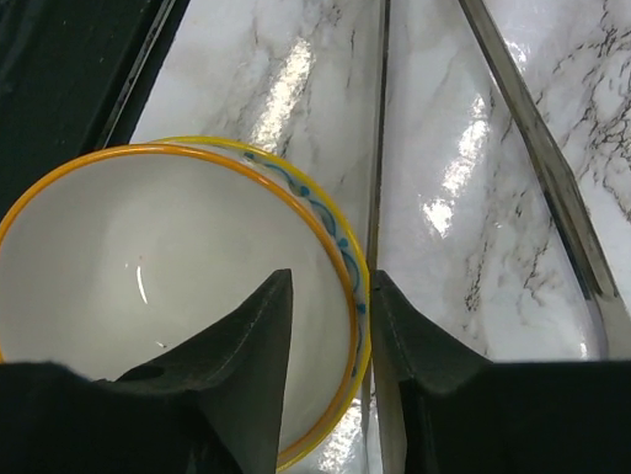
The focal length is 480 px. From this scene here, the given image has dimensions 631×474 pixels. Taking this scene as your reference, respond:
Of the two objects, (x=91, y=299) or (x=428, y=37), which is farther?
(x=428, y=37)

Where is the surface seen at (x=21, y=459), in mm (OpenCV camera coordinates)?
(-19, 15, 33)

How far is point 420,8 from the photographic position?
0.21m

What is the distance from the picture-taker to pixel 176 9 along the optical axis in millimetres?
221

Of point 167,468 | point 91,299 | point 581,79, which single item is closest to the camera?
point 167,468

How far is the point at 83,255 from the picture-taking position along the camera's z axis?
16.4 centimetres

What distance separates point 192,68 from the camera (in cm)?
22.0

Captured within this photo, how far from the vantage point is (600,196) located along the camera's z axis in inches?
8.11

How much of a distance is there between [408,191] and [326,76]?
63mm

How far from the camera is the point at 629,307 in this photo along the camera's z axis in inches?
8.14

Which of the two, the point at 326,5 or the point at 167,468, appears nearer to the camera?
the point at 167,468

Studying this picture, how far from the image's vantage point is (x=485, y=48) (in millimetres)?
206

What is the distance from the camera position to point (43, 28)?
0.22 meters

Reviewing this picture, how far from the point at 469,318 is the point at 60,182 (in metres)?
0.17

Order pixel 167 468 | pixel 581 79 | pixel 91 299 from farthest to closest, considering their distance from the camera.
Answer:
pixel 581 79 → pixel 91 299 → pixel 167 468

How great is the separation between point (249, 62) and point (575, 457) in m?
0.21

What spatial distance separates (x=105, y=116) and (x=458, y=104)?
6.33 inches

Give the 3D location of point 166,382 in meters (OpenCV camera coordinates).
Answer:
(-0.021, 0.020, 0.070)

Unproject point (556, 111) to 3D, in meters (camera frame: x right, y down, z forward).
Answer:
(0.108, -0.056, 0.206)

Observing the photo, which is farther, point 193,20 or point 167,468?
point 193,20

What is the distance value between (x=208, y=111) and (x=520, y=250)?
0.505ft

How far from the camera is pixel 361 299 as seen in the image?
0.490 feet

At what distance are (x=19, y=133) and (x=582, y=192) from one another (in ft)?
0.85
